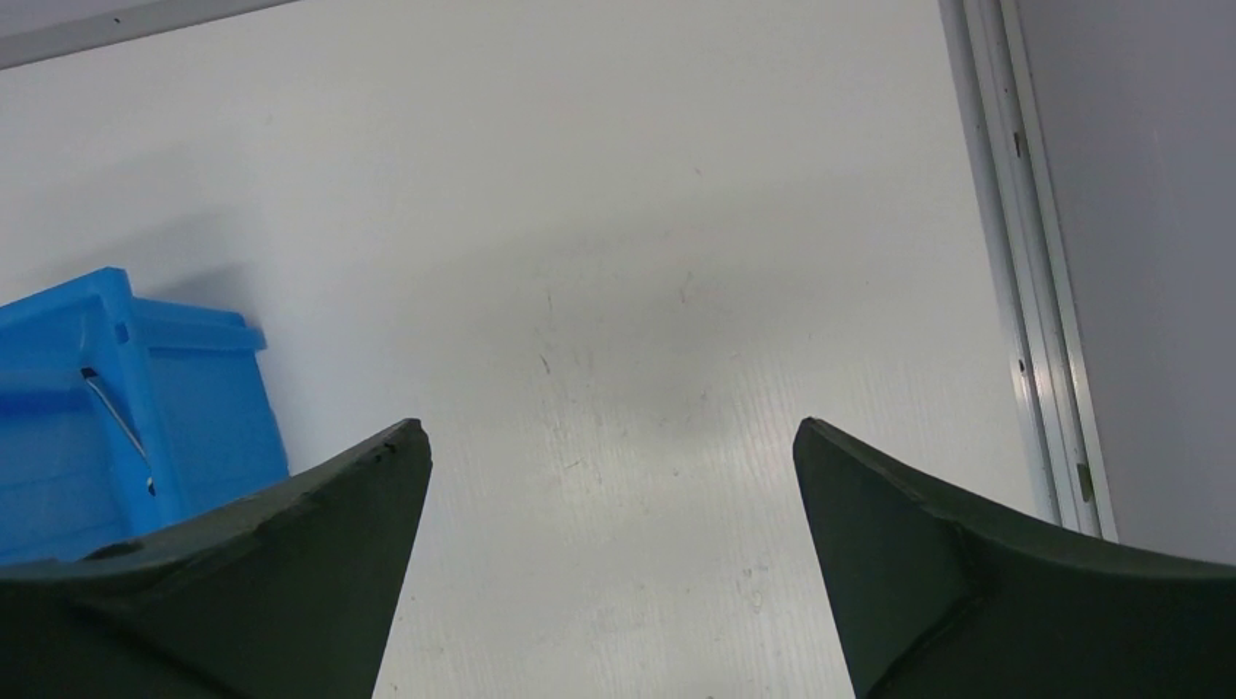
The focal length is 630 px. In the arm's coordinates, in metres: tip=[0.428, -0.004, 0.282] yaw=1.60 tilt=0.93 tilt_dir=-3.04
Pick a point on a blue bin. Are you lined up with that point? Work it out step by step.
Blue bin: pixel (161, 428)
Spot straight below the gripper: (656, 399)
Error right in the image ≈ -0.258 m
Error up in the image ≈ -0.014 m
Image right, in the arm's axes = (cos(yaw), sin(yaw)) = (cos(1.60), sin(1.60)) = (-0.029, 1.000)
Image up, in the arm's axes = (-sin(yaw), cos(yaw)) = (-1.000, -0.029)
Move = error right × image right + error up × image up = -0.258 × (-0.029, 1.000) + (-0.014) × (-1.000, -0.029) = (0.021, -0.258) m
New position = tip + move = (0.428, -0.004) + (0.021, -0.258) = (0.449, -0.262) m
Distance to move = √(0.021² + (-0.258)²) = 0.259 m
Lined up (within 0.02 m)? 0.259 ≥ 0.02, so no
